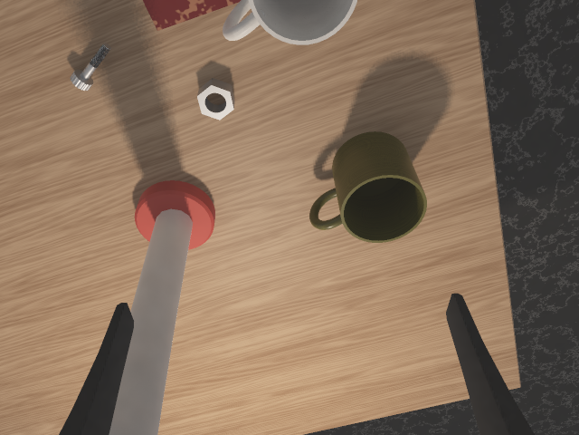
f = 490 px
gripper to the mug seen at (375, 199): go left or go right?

right

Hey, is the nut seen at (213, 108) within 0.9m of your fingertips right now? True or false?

true

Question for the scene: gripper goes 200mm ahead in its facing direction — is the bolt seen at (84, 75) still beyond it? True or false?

true

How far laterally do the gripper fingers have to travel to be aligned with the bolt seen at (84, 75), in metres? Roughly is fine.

0.18m left

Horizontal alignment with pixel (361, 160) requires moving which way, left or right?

right

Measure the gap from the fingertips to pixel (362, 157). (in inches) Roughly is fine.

15in

